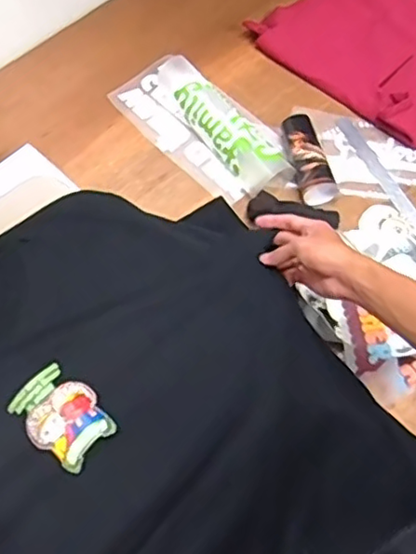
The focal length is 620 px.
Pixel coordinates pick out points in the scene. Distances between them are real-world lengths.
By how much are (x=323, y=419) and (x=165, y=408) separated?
7.29 inches

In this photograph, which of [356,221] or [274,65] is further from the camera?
[274,65]

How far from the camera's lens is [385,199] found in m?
0.898

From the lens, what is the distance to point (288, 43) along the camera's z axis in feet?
3.313

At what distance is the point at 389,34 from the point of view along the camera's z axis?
101.6cm

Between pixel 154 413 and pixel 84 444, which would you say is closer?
pixel 84 444

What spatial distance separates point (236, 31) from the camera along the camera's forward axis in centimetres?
103.8

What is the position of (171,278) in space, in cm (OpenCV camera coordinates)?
(-4.3, 0.1, 75.8)

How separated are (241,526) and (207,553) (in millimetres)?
46

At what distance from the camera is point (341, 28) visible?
3.397 feet

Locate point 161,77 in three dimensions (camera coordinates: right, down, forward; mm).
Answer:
(-75, -320, 986)

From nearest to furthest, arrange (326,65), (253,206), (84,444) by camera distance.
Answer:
(84,444)
(253,206)
(326,65)

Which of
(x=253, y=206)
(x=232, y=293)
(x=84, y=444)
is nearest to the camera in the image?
(x=84, y=444)

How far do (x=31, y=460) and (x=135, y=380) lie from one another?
13.8cm

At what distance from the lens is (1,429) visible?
0.717 meters

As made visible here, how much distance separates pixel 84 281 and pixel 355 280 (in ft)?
1.072

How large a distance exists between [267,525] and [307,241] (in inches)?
12.77

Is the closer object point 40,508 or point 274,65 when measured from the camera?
point 40,508

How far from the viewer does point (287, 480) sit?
73.1 centimetres

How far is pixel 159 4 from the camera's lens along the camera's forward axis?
1.056m

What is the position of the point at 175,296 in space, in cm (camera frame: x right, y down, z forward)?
(-3.8, 2.2, 75.6)

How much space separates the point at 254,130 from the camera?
2.922ft

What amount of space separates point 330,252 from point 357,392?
194 millimetres
